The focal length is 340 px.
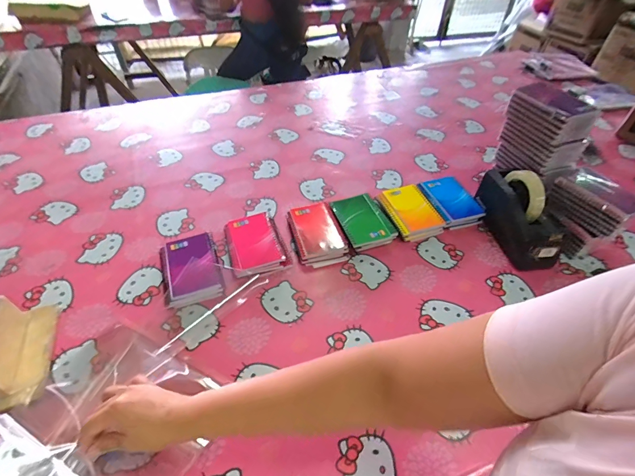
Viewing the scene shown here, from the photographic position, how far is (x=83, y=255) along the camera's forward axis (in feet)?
2.148

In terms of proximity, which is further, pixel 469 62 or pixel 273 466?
pixel 469 62

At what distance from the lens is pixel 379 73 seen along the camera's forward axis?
1.285 meters

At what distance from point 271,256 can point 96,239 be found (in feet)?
1.159

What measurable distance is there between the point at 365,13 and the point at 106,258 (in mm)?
2073

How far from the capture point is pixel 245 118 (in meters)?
1.017

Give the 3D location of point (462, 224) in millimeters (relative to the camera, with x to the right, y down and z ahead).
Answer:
(306, -29, 726)

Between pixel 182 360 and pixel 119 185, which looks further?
pixel 119 185

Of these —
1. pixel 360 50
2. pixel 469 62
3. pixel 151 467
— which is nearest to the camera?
pixel 151 467

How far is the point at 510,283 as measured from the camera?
2.067 feet

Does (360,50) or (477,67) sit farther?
(360,50)

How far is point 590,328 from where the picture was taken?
20.1 centimetres

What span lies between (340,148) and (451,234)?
15.15 inches

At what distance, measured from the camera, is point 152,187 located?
2.622ft

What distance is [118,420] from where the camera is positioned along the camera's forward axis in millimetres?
351

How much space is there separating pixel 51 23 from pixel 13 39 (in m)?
0.206

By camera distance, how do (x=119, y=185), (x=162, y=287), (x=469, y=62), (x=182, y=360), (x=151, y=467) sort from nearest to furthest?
1. (x=151, y=467)
2. (x=182, y=360)
3. (x=162, y=287)
4. (x=119, y=185)
5. (x=469, y=62)

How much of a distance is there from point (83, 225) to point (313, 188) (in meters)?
0.492

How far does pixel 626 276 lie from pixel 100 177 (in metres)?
0.947

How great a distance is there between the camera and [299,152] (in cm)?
91.5

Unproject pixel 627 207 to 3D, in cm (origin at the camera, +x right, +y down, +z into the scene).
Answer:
(55.4, -5.5, 61.2)

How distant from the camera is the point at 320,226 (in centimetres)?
68.5

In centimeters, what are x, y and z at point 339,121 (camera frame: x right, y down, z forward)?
(6.7, -35.8, 105.1)
